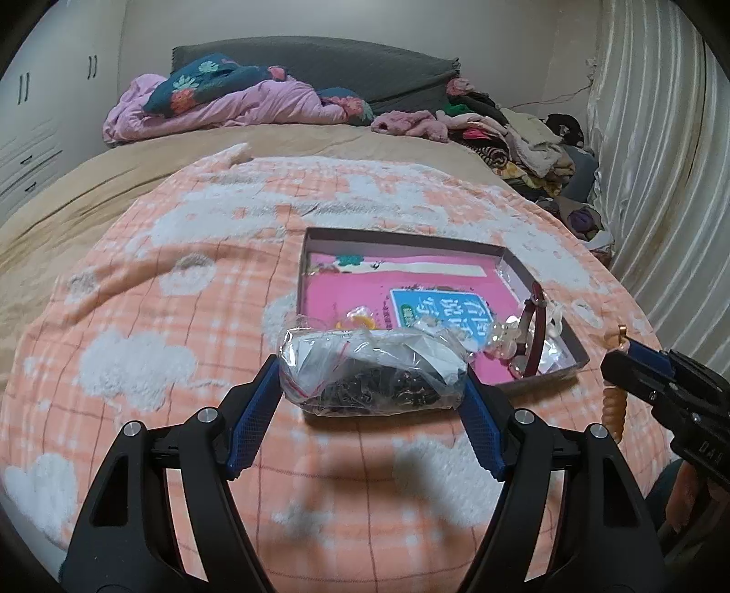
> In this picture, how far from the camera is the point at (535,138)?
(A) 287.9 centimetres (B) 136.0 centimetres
(B)
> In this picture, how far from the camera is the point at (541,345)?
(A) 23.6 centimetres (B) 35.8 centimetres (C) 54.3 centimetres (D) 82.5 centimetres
(A)
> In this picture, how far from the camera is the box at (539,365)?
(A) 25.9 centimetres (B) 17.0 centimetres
(A)
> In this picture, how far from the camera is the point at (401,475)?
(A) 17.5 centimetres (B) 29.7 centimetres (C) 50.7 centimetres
(A)
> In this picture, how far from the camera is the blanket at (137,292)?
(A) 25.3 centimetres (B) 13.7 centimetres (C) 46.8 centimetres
(A)
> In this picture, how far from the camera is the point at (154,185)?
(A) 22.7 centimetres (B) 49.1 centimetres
(B)
